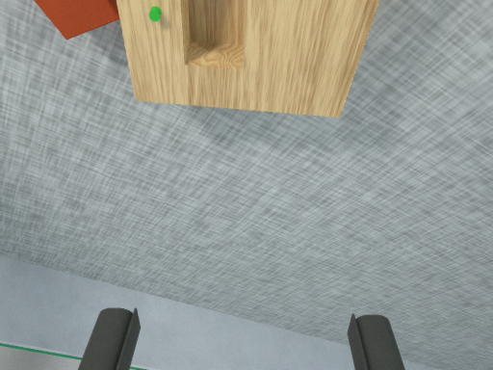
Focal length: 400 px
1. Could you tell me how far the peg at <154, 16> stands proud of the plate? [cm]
0.7 cm
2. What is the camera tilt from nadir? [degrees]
52 deg
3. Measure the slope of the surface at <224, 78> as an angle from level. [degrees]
0 deg
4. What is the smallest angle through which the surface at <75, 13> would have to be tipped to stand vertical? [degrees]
90 deg
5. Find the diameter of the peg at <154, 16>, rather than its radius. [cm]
0.8 cm
